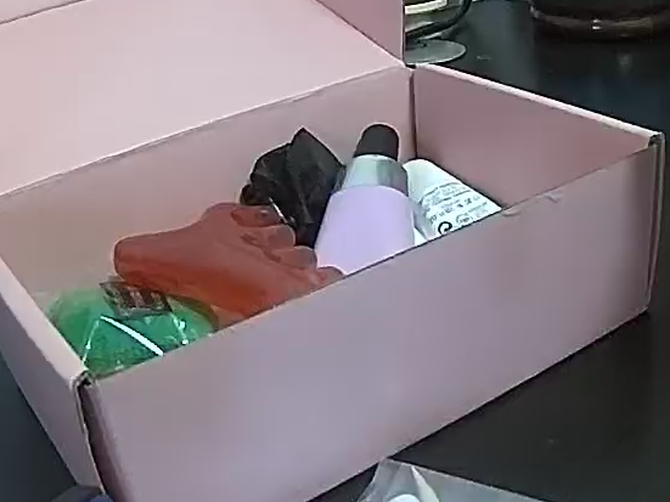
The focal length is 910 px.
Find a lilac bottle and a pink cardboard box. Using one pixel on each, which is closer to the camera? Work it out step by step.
Lilac bottle: at (367, 218), depth ≈ 28.6 cm
Pink cardboard box: at (103, 41), depth ≈ 32.8 cm
Compare the depths: 28.6 < 32.8
Closer: lilac bottle
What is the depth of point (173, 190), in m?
0.291
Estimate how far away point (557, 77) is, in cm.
50.5
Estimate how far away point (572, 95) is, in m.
0.474
